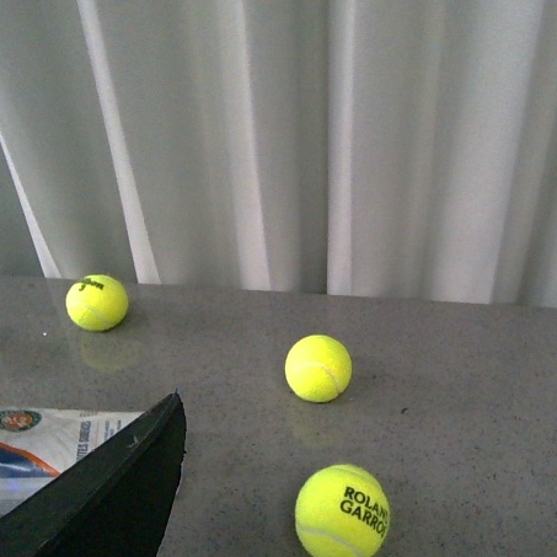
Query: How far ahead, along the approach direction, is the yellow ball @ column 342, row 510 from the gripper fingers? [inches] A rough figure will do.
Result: 5 in
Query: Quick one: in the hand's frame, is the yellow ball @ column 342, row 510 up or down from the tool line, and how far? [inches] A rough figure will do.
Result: down: 9 in
